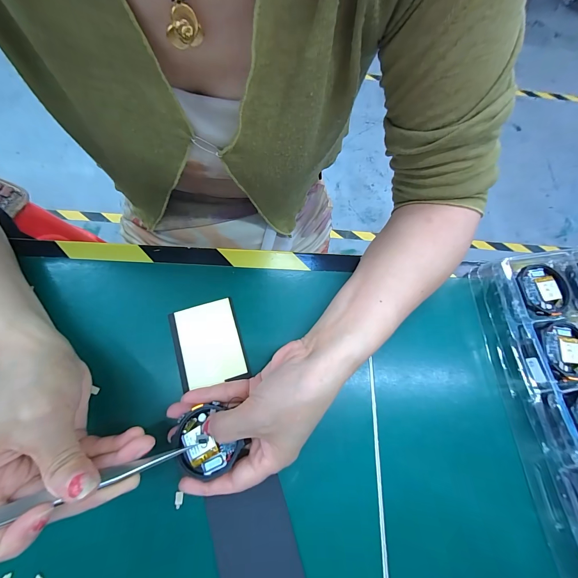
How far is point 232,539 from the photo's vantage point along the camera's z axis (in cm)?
21.1

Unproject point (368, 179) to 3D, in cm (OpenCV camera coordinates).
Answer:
(35.1, -48.8, 125.1)

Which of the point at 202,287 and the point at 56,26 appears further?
the point at 202,287

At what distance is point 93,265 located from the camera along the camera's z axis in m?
0.265

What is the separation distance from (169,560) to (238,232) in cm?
32.2

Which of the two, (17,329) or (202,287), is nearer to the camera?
(17,329)

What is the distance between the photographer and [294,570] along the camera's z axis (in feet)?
0.677

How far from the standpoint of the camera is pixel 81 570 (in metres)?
0.198

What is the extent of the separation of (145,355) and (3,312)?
0.317 ft

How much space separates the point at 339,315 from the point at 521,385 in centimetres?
17.5

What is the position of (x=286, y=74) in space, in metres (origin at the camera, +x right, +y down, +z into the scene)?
(-0.001, -0.138, 0.182)

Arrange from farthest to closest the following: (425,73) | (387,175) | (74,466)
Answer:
(387,175)
(425,73)
(74,466)

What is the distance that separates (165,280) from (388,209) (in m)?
1.128

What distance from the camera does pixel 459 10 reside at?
6.04 inches

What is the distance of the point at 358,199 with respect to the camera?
4.019 feet

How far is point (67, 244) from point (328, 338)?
10.35 inches

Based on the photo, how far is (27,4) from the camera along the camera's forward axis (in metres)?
0.147

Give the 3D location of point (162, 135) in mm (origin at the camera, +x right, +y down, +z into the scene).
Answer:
(-97, -118, 216)

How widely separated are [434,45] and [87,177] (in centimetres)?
141.6

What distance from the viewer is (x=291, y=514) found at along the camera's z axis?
21.7 cm

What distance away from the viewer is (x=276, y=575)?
0.205 meters

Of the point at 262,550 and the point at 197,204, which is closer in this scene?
the point at 262,550

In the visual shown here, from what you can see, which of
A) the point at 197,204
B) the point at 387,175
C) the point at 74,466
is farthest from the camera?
the point at 387,175
